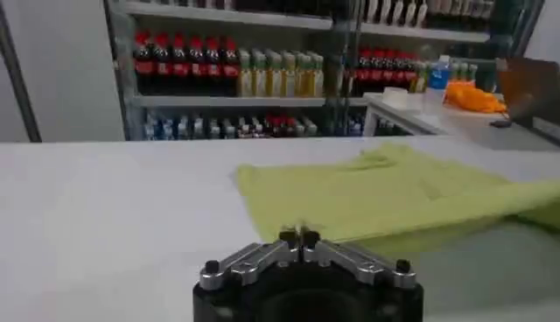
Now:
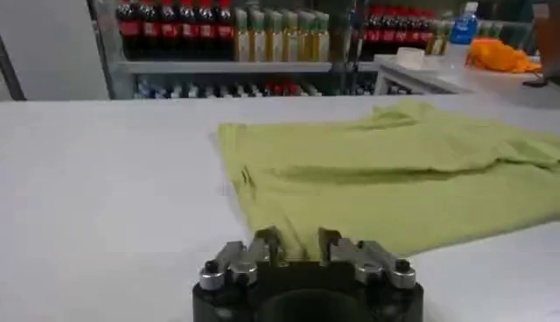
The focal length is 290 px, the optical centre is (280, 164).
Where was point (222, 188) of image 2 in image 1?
[244, 221]
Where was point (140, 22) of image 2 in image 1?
[154, 62]
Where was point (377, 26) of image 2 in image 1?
[366, 66]
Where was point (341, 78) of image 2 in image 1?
[334, 111]
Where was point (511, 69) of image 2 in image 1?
[482, 109]
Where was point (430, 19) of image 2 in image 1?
[413, 60]
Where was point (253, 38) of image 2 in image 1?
[255, 76]
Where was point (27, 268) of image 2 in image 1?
[117, 280]
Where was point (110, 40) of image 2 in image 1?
[126, 77]
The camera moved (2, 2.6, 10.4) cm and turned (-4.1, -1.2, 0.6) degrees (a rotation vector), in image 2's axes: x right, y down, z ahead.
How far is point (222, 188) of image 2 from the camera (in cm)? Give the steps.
Match in image 1: (244, 221)
Lens distortion: small
With the camera's turn undone = (244, 221) rotated by (4.1, 1.2, -0.6) degrees = (251, 200)
Disparity in x = 251 - 222 = 29 px
Pixels from centre = 251 - 280 = -29 px
Depth = (focal length × move right - pixels from centre × move ahead) / disparity = (290 × 2 - (-29) × 10.4) / 29 = (580 - (-301.6)) / 29 = 881.6 / 29 = 30.4 cm
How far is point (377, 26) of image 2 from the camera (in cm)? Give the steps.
Match in image 1: (366, 66)
Lens distortion: small
With the camera's turn undone = (366, 66) rotated by (4.1, 1.2, -0.6) degrees = (374, 41)
Disparity in y = 41 - 26 = 15 px
Pixels from centre = 41 - 164 = -123 px
Depth = (focal length × move down - pixels from centre × move ahead) / disparity = (290 × 2.6 - (-123) × 10.4) / 15 = (754 - (-1279.2)) / 15 = 2033.2 / 15 = 135.5 cm
